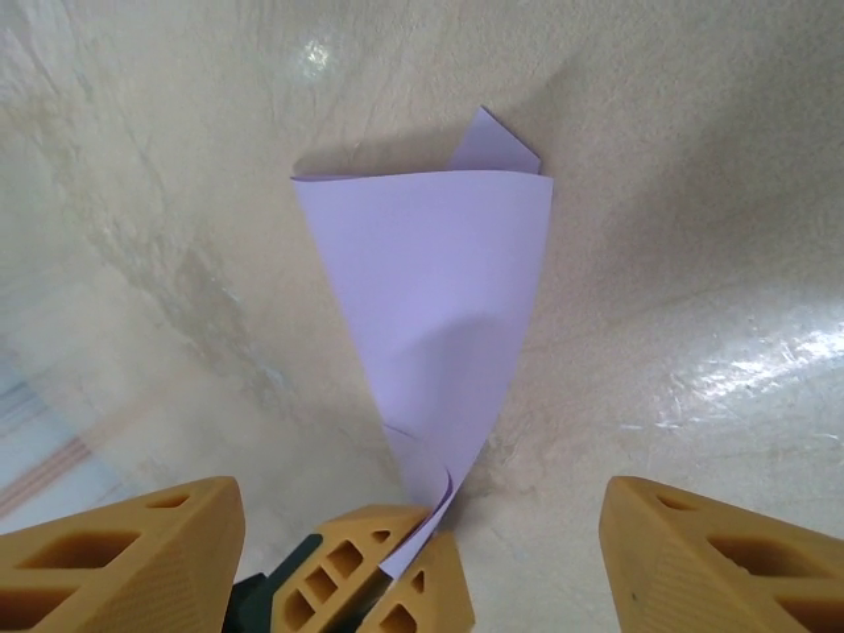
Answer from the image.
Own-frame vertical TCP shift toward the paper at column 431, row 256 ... up
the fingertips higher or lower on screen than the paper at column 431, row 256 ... lower
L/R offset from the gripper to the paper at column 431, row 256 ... 2mm to the right
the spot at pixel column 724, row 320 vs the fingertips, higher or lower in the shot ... higher
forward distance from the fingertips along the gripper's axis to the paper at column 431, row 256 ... 68mm
